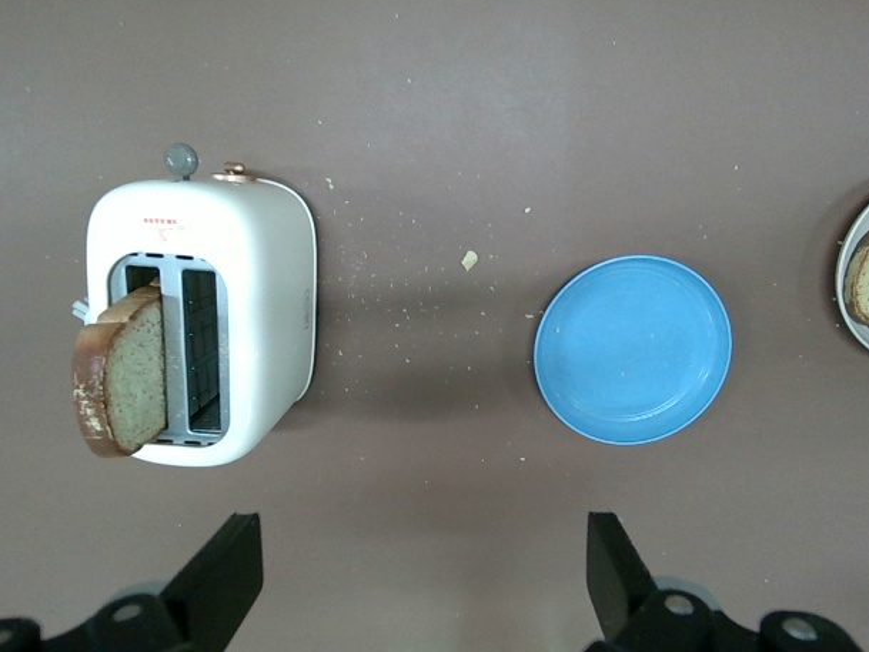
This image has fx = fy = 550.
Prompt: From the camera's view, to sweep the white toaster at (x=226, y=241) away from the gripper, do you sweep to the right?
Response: no

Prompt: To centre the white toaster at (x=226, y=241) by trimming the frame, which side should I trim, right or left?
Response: right

